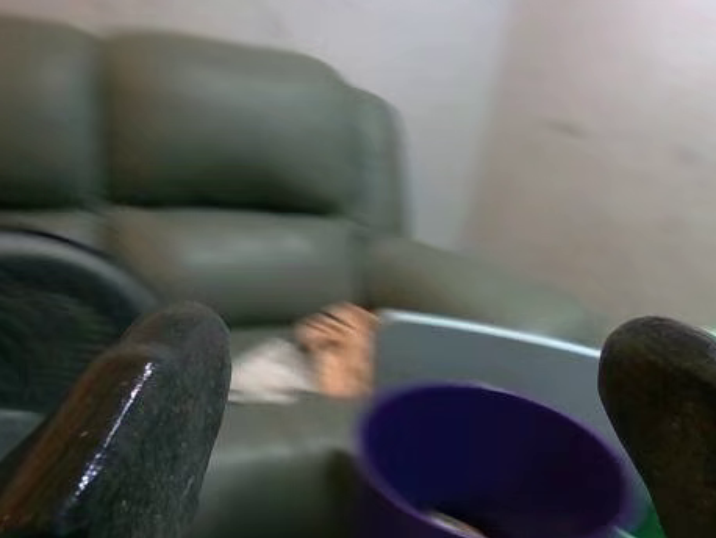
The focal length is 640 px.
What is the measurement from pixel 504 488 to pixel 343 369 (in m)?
0.381

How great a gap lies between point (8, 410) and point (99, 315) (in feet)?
0.256

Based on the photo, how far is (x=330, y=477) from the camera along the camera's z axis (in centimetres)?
86.6

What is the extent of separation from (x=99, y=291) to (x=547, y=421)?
1.846 feet

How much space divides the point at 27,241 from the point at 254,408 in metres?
0.601

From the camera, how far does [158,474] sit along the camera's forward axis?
72mm

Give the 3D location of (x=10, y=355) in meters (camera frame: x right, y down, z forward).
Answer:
(-0.212, 0.053, 0.390)

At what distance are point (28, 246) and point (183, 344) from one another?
0.351 m

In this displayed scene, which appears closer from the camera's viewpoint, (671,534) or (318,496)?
(671,534)

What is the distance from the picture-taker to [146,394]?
0.231ft

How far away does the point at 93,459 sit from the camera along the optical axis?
0.061 m

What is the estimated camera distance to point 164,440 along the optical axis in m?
0.073

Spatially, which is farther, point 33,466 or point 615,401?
point 615,401

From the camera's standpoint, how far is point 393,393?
29.71 inches

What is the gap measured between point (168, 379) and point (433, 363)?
78.0cm

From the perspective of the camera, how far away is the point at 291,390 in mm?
1038

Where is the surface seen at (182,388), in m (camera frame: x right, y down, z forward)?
(-0.022, 0.015, 0.078)

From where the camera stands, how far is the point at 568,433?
752mm

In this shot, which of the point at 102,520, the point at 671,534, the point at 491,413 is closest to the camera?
the point at 102,520

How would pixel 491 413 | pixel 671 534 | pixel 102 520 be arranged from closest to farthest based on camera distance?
pixel 102 520 < pixel 671 534 < pixel 491 413

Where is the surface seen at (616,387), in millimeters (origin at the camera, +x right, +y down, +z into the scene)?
(40, 18, 96)

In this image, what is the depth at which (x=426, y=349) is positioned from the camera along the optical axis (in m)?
0.836

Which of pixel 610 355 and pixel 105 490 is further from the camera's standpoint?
pixel 610 355
